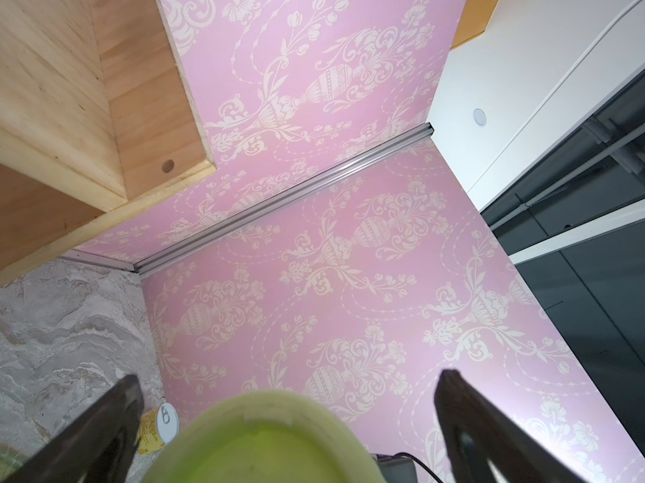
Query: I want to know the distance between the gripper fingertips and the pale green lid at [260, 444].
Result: 0.7 inches.
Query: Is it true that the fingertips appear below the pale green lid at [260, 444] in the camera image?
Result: No.
